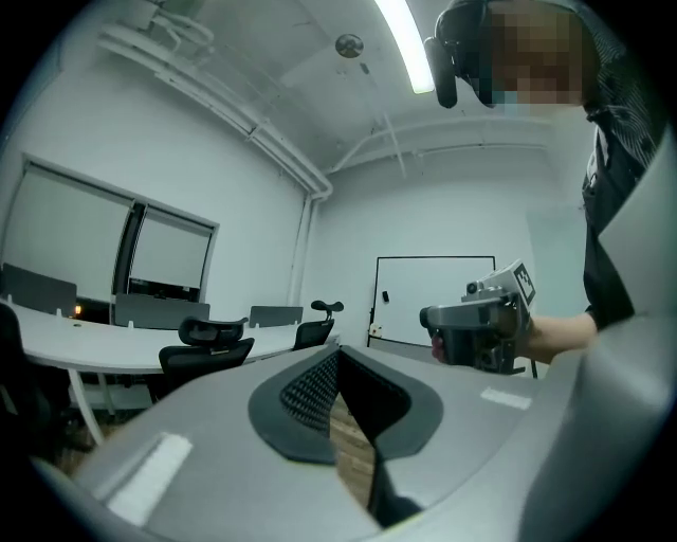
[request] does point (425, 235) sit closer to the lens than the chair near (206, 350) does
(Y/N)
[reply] N
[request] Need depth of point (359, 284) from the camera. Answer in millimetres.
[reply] About 2083 millimetres
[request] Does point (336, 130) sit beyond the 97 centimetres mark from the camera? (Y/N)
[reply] Y
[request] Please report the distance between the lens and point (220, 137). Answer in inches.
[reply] About 47.5 inches
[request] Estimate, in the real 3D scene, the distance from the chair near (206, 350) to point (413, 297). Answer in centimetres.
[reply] About 166.9 centimetres
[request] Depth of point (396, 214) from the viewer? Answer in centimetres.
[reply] About 202.6 centimetres
